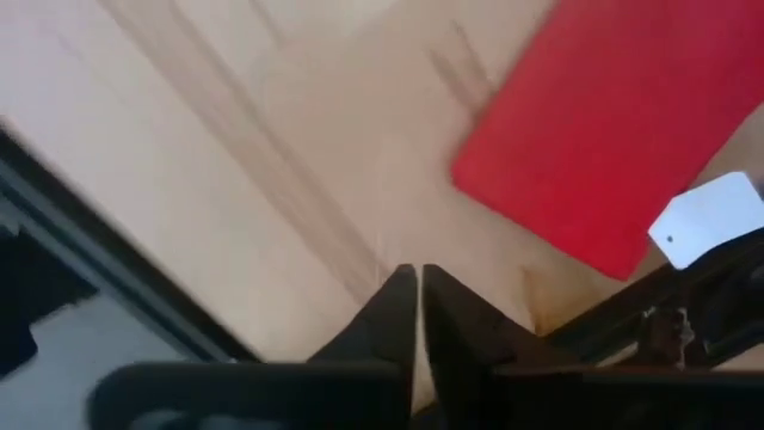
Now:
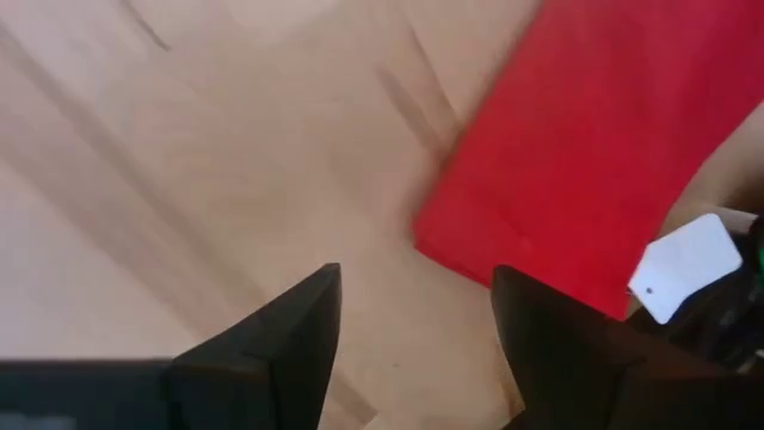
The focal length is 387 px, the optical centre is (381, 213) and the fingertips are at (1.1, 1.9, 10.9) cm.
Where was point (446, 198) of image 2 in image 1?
[478, 147]
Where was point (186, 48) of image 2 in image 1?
[298, 36]
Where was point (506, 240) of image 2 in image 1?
[532, 184]
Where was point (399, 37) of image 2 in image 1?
[445, 26]
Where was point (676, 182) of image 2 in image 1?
[706, 141]
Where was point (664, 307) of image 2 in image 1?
[684, 255]
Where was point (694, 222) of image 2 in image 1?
[719, 179]
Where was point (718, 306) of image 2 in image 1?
[752, 260]
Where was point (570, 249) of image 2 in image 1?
[589, 195]
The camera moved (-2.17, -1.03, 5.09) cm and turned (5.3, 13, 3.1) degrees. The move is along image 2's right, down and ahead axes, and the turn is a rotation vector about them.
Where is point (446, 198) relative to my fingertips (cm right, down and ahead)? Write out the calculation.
In image 1: (478, 147)
Lens distortion: small
Without the rotation = (478, 147) rotated by (-5.3, -13, -3.1) degrees = (385, 182)
Parallax in x = 385 - 446 = -61 px
Pixels from centre = 385 - 381 = 4 px
Depth = (focal length * move right - pixels from centre * move ahead) / parallax = (387 * (-2.17) - 4 * 5.09) / (-61) = (-839.79 - 20.36) / (-61) = -860.15 / (-61) = 14.1 cm
Right of the camera = (x - centre x) * depth / focal length = (446 - 381) * 14.1 / 387 = 2.4 cm
Down from the camera = (y - centre y) * depth / focal length = (198 - 213) * 14.1 / 387 = -0.5 cm
From the fingertips = (right, down, depth) - fingertips = (2.4, -0.5, 14.1) - (1.1, 1.9, 10.9) = (1.3, -2.4, 3.2) cm
Would closing now pinch that exact spot? no
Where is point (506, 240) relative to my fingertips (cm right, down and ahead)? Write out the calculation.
In image 1: (532, 184)
Lens distortion: small
Without the rotation = (532, 184) rotated by (-5.3, -13, -3.1) degrees = (437, 215)
Parallax in x = 437 - 506 = -69 px
Pixels from centre = 437 - 381 = 56 px
Depth = (focal length * move right - pixels from centre * move ahead) / parallax = (387 * (-2.17) - 56 * 5.09) / (-69) = (-839.79 - 285.04) / (-69) = -1124.83 / (-69) = 16.3 cm
Right of the camera = (x - centre x) * depth / focal length = (506 - 381) * 16.3 / 387 = 5.3 cm
Down from the camera = (y - centre y) * depth / focal length = (240 - 213) * 16.3 / 387 = 1.1 cm
From the fingertips = (right, down, depth) - fingertips = (5.3, 1.1, 16.3) - (1.1, 1.9, 10.9) = (4.2, -0.8, 5.4) cm
Would closing now pinch that exact spot? no
